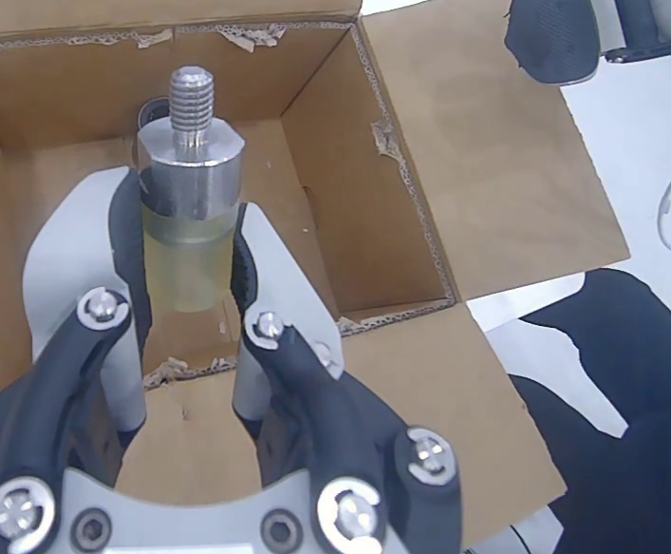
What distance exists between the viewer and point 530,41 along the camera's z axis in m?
0.264

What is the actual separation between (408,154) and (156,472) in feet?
0.860

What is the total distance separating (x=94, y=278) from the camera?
8.5 cm

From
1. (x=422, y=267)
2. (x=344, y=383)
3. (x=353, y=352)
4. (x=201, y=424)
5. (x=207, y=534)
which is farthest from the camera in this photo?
(x=422, y=267)

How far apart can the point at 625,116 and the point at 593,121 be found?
7.30 inches

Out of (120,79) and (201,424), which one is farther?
(120,79)

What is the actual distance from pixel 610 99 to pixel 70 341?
7.178 ft

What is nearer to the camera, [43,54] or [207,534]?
[207,534]

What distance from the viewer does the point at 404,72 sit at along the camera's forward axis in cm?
35.1

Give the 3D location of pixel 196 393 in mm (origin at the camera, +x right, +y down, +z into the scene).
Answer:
(-73, 64, 244)

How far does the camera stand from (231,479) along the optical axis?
241mm

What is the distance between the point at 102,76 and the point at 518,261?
0.323 metres

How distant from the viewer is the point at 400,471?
0.081 meters

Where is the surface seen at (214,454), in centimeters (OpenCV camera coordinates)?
(-6.1, 9.3, 24.0)

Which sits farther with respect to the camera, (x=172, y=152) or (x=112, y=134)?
(x=112, y=134)

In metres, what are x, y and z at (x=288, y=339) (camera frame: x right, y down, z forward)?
(-0.009, 0.013, 0.095)

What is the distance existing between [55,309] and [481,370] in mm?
278

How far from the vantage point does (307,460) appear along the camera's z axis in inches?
3.12

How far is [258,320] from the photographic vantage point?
0.098m

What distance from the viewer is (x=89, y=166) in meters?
0.380

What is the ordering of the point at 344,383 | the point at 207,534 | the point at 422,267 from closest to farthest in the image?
1. the point at 207,534
2. the point at 344,383
3. the point at 422,267

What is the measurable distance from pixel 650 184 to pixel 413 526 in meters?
2.133

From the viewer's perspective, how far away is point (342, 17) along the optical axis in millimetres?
345
